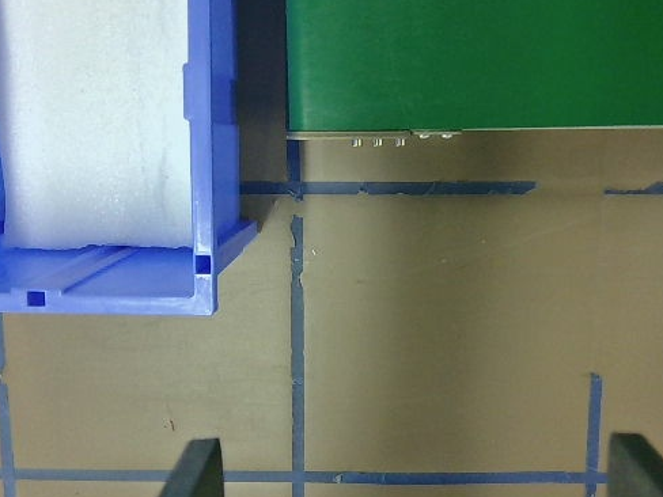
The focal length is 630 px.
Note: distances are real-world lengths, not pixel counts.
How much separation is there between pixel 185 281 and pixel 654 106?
31.6cm

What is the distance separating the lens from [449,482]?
0.522 metres

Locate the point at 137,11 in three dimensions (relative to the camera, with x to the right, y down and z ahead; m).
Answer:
(-0.134, -0.165, 0.438)

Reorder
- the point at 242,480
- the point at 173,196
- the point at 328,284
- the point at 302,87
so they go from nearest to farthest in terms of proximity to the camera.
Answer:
the point at 302,87
the point at 173,196
the point at 328,284
the point at 242,480

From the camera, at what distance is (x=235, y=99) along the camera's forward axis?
1.541ft

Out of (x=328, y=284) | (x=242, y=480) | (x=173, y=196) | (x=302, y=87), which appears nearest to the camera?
(x=302, y=87)

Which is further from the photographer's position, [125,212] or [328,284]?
[328,284]

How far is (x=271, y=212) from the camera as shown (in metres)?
0.489

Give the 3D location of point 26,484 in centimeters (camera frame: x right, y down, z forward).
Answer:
(-25.2, 19.5, 54.0)

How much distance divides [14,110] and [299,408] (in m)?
0.308

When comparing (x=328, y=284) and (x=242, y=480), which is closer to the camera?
(x=328, y=284)

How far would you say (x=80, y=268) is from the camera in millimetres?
420

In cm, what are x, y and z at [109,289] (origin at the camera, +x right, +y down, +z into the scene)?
(-12.9, 2.4, 37.4)

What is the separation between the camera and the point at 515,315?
0.494 meters

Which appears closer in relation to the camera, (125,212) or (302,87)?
(302,87)

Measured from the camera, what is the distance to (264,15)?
463 millimetres

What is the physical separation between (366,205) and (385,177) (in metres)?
0.026

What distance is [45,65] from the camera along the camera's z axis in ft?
1.466

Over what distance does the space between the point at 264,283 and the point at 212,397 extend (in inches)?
4.09

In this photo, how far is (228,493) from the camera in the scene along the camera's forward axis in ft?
1.747

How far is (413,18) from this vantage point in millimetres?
390

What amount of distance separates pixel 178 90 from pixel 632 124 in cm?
30.7

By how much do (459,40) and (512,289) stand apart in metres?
0.202
